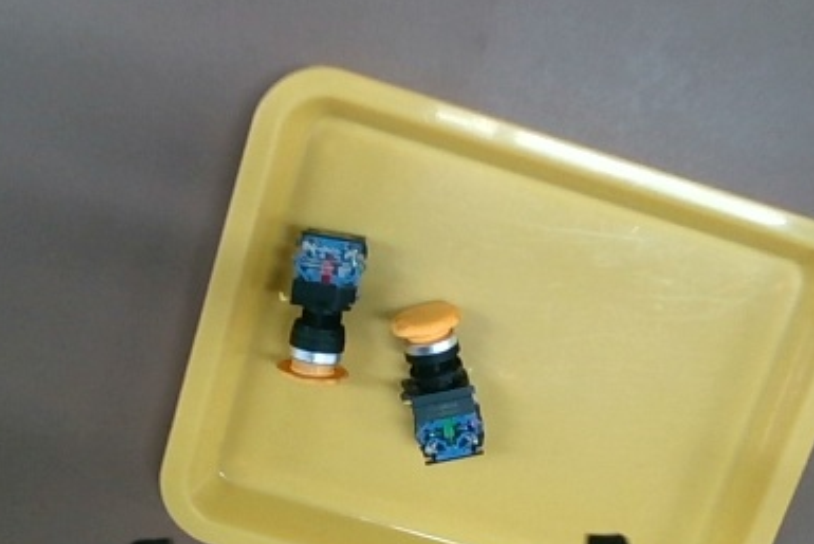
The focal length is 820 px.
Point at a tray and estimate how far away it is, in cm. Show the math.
Location: (662, 322)
Opposite edges: (210, 288), (806, 458)
Size in the image = sqrt((806 - 210)^2 + (458 - 288)^2) = 620 px
Physical size ≈ 33.2 cm
Distance = focal length * physical size / size in the image = 820 * 33.2 / 620 = 43.9 cm
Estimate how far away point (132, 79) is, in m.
0.43
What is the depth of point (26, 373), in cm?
45.7
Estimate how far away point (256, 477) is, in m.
0.47
